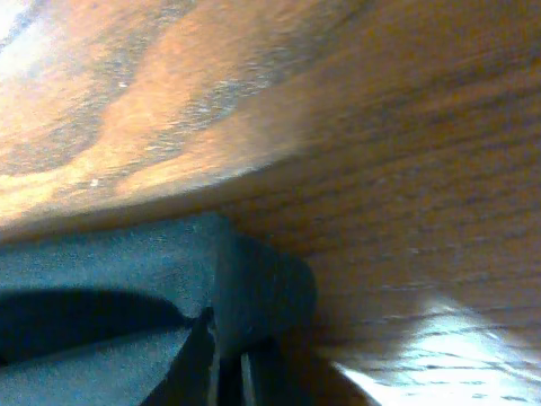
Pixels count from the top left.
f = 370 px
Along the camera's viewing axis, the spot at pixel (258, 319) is 3.4 inches out.
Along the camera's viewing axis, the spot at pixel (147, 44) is 3.3 inches out.
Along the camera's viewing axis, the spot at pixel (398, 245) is 3.0 inches out.
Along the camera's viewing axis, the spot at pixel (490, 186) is 2.7 inches out.
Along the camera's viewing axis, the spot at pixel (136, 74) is 3.4 inches out.
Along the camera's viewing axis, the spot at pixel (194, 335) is 3.0 inches out.
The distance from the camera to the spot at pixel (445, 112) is 2.6 inches.
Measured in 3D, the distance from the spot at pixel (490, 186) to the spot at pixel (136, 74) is 3.1 inches.
